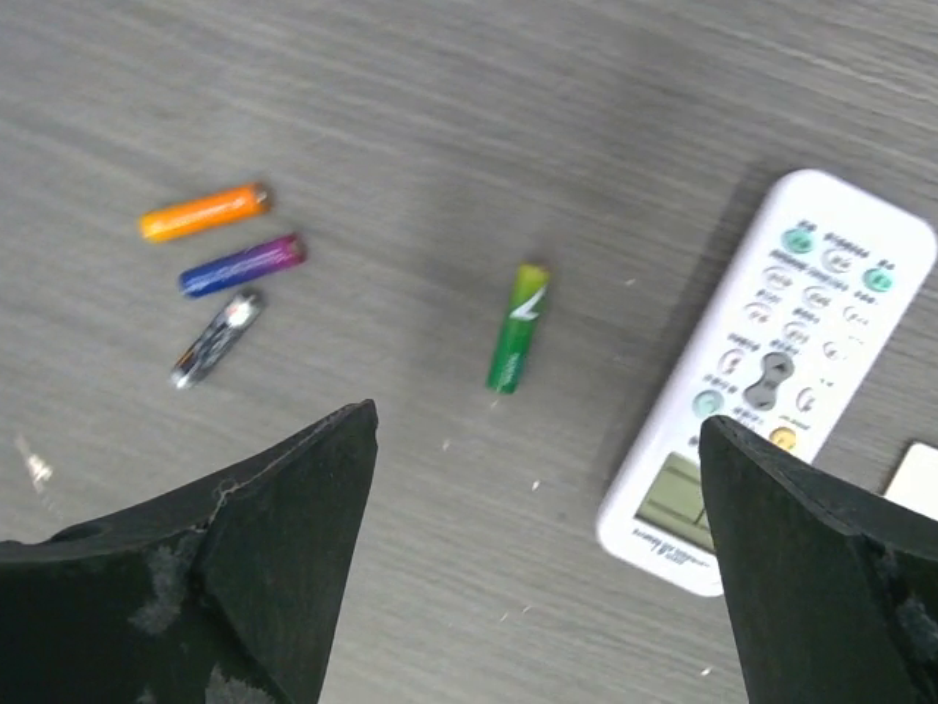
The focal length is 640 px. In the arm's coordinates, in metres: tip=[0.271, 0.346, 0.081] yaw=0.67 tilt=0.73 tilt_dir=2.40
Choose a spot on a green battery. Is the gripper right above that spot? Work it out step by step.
Green battery: pixel (528, 294)
Where the gripper would land: (565, 371)
Gap right in the picture: about -0.011 m
Gap up in the picture: about 0.026 m
Picture right, in the arm's axes = (cos(yaw), sin(yaw)) = (cos(0.67), sin(0.67)) = (0.784, 0.621)
Picture up, in the arm's axes = (-sin(yaw), cos(yaw)) = (-0.621, 0.784)
Move = gap right * picture right + gap up * picture up = -0.011 * (0.784, 0.621) + 0.026 * (-0.621, 0.784) = (-0.025, 0.014) m
Target = tip + move = (0.271, 0.346) + (-0.025, 0.014) = (0.246, 0.360) m
Length of the move = sqrt((-0.025)^2 + 0.014^2) = 0.029 m
Lined up (within 0.02 m)? 0.029 >= 0.02, so no
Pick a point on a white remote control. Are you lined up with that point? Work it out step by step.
White remote control: pixel (834, 257)
Where the gripper would land: (565, 371)
Gap right in the picture: about 0.078 m
Gap up in the picture: about 0.039 m
Picture right, in the arm's axes = (cos(yaw), sin(yaw)) = (cos(0.67), sin(0.67)) = (0.784, 0.621)
Picture up, in the arm's axes = (-sin(yaw), cos(yaw)) = (-0.621, 0.784)
Move = gap right * picture right + gap up * picture up = 0.078 * (0.784, 0.621) + 0.039 * (-0.621, 0.784) = (0.037, 0.079) m
Target = tip + move = (0.271, 0.346) + (0.037, 0.079) = (0.308, 0.425) m
Length of the move = sqrt(0.037^2 + 0.079^2) = 0.087 m
Lined up (within 0.02 m)? 0.087 >= 0.02, so no
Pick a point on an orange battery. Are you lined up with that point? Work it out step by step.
Orange battery: pixel (239, 204)
Where the gripper would land: (565, 371)
Gap right in the picture: about -0.107 m
Gap up in the picture: about 0.054 m
Picture right, in the arm's axes = (cos(yaw), sin(yaw)) = (cos(0.67), sin(0.67)) = (0.784, 0.621)
Picture up, in the arm's axes = (-sin(yaw), cos(yaw)) = (-0.621, 0.784)
Move = gap right * picture right + gap up * picture up = -0.107 * (0.784, 0.621) + 0.054 * (-0.621, 0.784) = (-0.117, -0.024) m
Target = tip + move = (0.271, 0.346) + (-0.117, -0.024) = (0.154, 0.322) m
Length of the move = sqrt((-0.117)^2 + (-0.024)^2) = 0.119 m
Lined up (within 0.02 m)? 0.119 >= 0.02, so no
